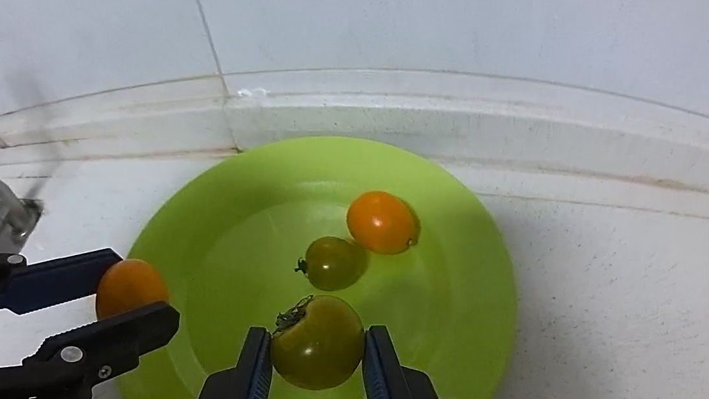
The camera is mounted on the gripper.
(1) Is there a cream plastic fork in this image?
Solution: no
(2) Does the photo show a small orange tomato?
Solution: yes
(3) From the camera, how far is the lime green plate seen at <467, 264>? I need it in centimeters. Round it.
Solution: roughly 18 centimetres
